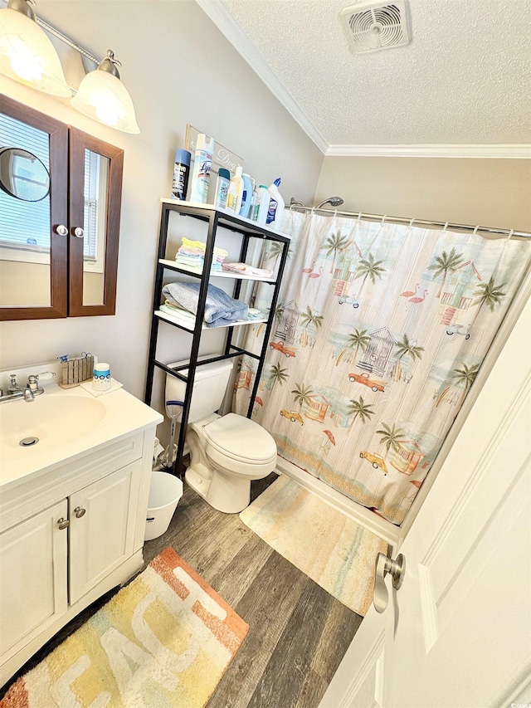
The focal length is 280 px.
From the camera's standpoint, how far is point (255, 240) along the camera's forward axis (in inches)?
73.5

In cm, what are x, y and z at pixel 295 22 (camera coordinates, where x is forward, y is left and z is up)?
(114, -12, 133)

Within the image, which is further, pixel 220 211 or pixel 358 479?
pixel 358 479

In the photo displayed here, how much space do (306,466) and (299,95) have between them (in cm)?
228

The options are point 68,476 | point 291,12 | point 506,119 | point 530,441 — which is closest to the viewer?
point 530,441

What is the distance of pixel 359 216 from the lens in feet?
5.31

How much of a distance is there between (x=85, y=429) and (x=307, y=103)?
2.01m

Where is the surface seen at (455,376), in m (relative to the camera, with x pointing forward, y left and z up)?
(1.50, -1.00, -0.12)

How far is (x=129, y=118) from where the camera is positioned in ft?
2.97

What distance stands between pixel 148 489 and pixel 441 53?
6.84 ft

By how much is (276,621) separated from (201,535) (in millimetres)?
522

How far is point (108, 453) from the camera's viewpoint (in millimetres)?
934

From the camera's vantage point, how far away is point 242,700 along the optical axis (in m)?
1.00

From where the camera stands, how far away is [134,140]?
1120mm

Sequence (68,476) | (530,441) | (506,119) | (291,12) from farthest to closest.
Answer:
(506,119), (291,12), (68,476), (530,441)

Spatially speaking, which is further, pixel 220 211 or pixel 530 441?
pixel 220 211

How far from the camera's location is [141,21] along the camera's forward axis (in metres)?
1.01

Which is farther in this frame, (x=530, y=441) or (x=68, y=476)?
(x=68, y=476)

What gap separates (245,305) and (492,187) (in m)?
1.58

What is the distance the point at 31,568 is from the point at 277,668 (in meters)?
0.97

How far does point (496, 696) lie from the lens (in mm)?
278

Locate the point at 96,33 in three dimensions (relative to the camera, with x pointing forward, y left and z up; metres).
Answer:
(0.92, 0.55, 1.04)

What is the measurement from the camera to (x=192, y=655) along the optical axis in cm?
108
